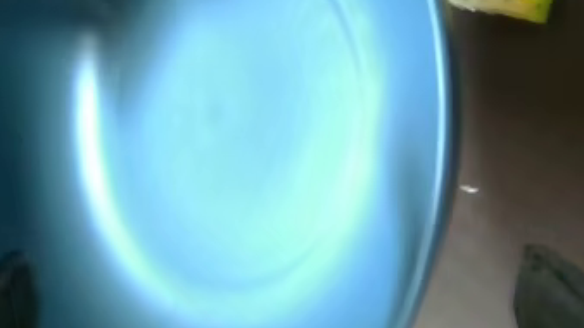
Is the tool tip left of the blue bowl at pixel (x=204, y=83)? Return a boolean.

False

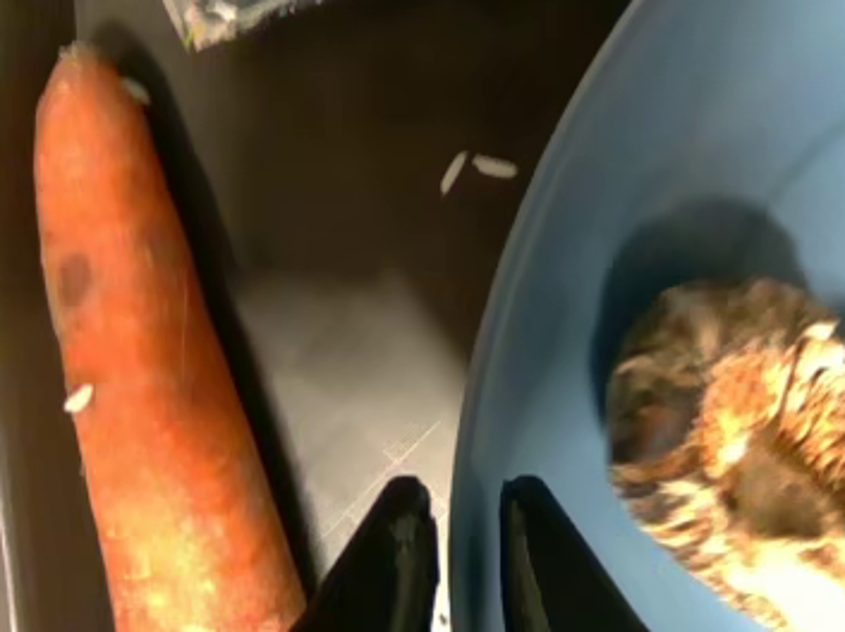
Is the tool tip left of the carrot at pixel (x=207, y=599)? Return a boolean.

False

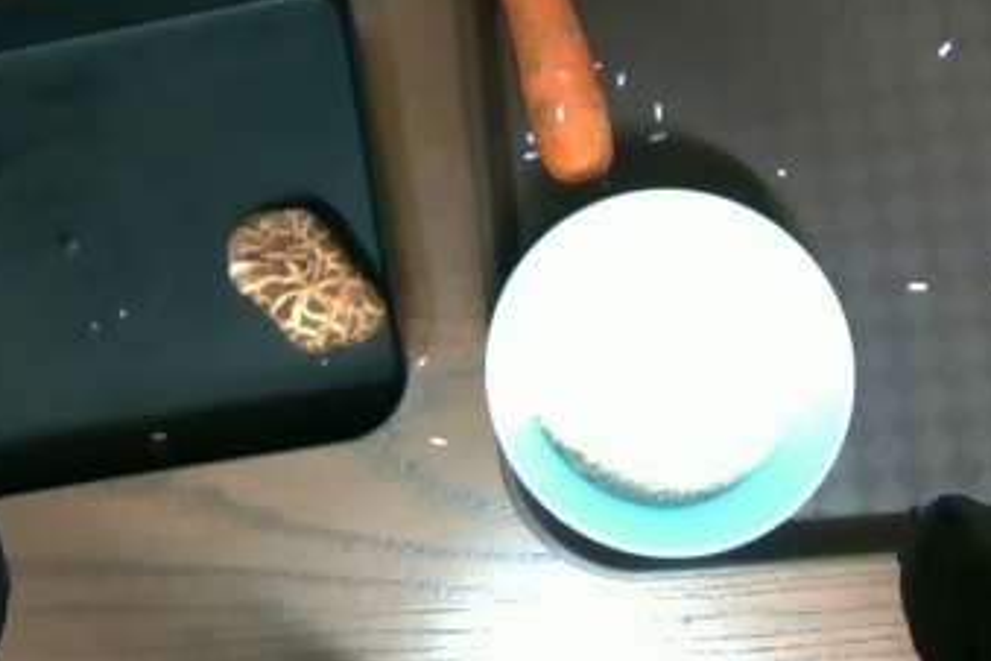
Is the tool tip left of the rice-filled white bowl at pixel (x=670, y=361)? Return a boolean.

True

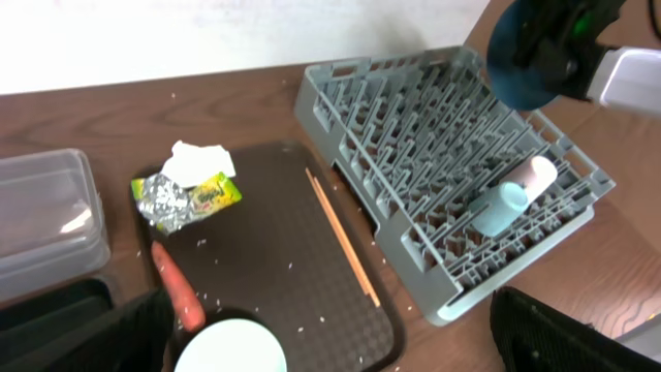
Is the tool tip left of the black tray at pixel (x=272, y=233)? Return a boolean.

False

